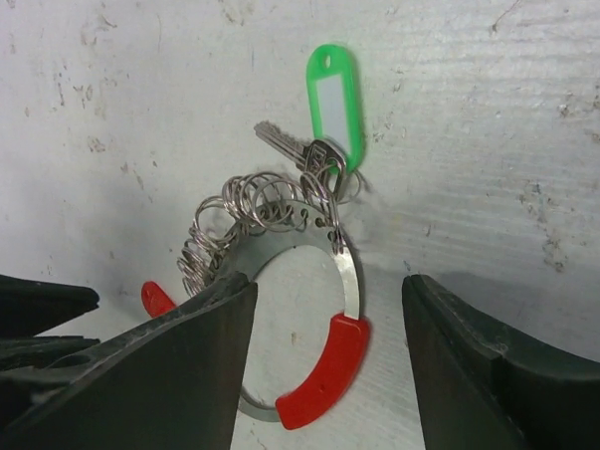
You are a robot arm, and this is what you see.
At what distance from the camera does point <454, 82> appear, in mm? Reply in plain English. Point <454, 82> is at a depth of 136 mm.
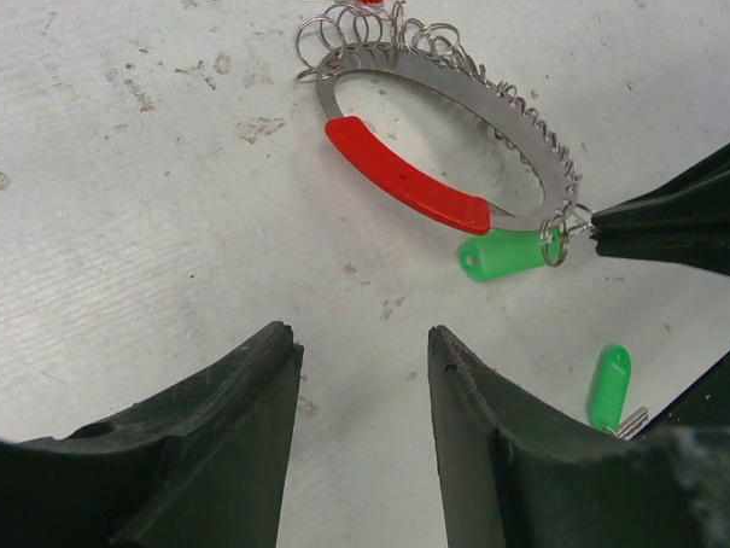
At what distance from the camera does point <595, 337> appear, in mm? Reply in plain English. Point <595, 337> is at a depth of 281 mm.
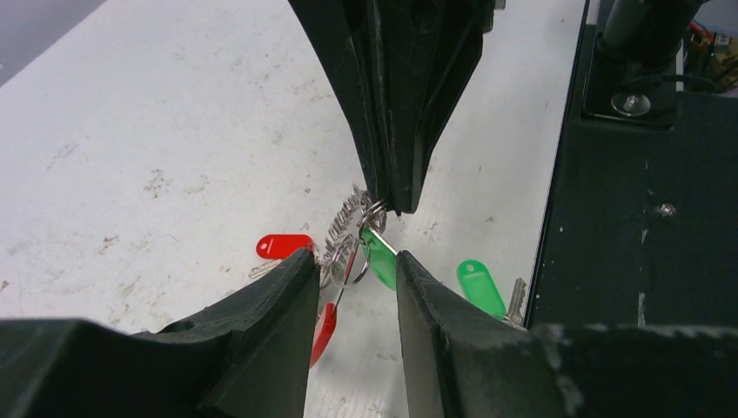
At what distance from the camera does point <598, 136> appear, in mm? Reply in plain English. Point <598, 136> is at a depth of 320 mm.
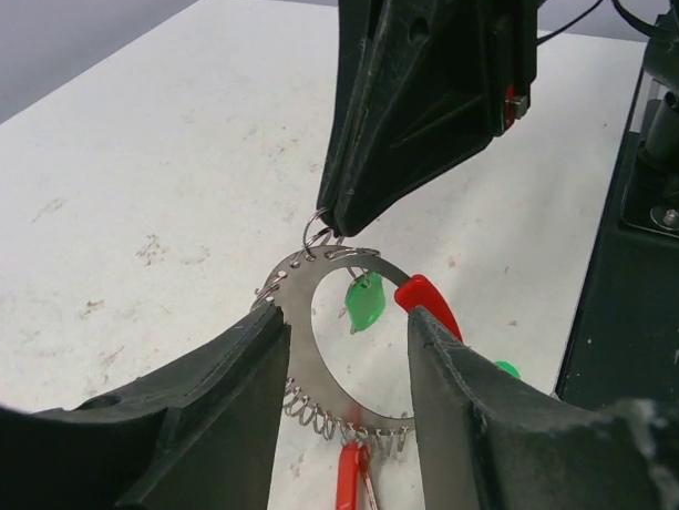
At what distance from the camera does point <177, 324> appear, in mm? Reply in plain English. Point <177, 324> is at a depth of 377 mm.
